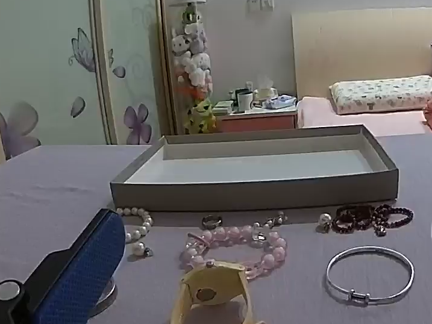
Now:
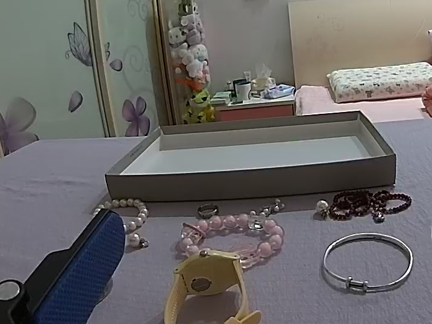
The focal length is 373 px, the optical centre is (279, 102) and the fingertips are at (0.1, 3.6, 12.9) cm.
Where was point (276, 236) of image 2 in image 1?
[280, 248]
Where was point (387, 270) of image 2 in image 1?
[388, 284]
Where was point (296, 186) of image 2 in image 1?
[299, 199]
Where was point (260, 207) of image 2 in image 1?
[264, 219]
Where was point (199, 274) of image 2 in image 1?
[204, 284]
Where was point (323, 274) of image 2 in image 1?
[326, 286]
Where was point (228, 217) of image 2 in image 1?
[232, 228]
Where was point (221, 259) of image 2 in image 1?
[227, 270]
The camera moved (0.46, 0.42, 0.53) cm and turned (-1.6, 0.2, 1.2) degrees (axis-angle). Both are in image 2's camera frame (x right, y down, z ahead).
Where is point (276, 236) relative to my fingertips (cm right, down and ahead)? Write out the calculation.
Match in image 1: (280, 248)
Lens distortion: small
Without the rotation = (280, 248) rotated by (1.6, -0.2, -1.2) degrees = (282, 236)
Disparity in x = 282 - 276 = 6 px, too small to triangulate
Estimated depth ≈ 29.3 cm
Right of the camera ≈ -0.2 cm
Down from the camera ≈ 11.0 cm
From the fingertips = (right, down, depth) - fingertips = (-0.2, 11.0, 29.3) - (0.1, 3.6, 12.9) = (-0.3, 7.4, 16.4) cm
Between the fingers? no
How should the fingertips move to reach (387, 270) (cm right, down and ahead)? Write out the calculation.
Match in image 1: (388, 284)
Lens distortion: too large to triangulate
Estimated depth ≈ 24.5 cm
Right of the camera ≈ 7.9 cm
Down from the camera ≈ 12.3 cm
From the fingertips = (right, down, depth) - fingertips = (7.9, 12.3, 24.5) - (0.1, 3.6, 12.9) = (7.8, 8.7, 11.6) cm
Between the fingers? no
